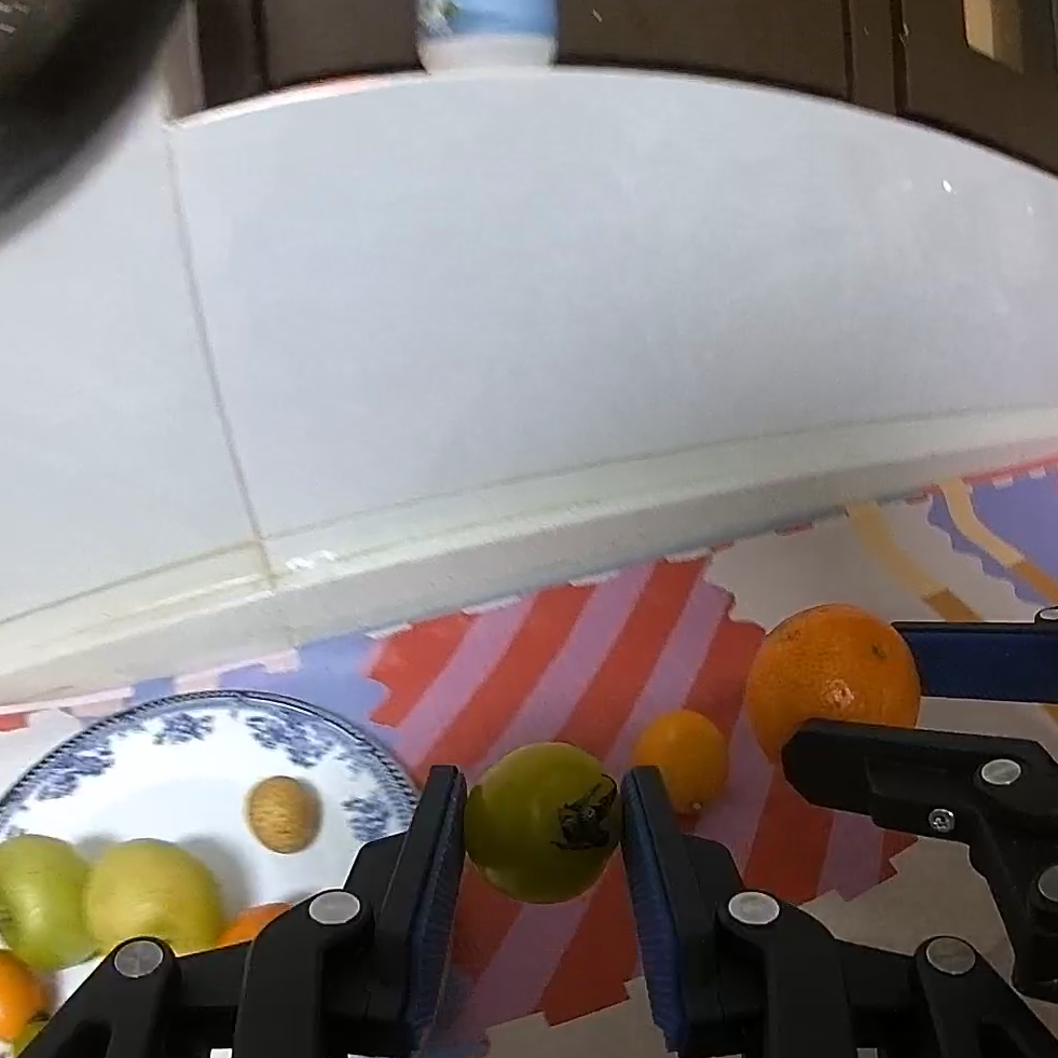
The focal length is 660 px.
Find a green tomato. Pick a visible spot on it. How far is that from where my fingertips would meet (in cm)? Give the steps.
Where the fingertips would meet: at (541, 789), depth ~ 13.1 cm
Green tomato: at (540, 815), depth ~ 11.0 cm
Ahead = object depth - fingertip depth = 11.0 - 13.1 = -2.1 cm
Right of the fingertips ~ 0.0 cm
Down from the fingertips ~ -0.1 cm
Distance = sqrt(ahead**2 + right**2 + down**2) = sqrt((-2.1)**2 + 0.0**2 + (-0.1)**2) = 2.1 cm
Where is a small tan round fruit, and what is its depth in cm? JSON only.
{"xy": [283, 810], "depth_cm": 21.3}
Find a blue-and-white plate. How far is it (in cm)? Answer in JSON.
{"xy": [169, 767], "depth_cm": 24.9}
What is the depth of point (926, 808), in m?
0.098
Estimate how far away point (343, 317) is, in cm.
23.7
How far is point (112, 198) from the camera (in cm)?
17.2
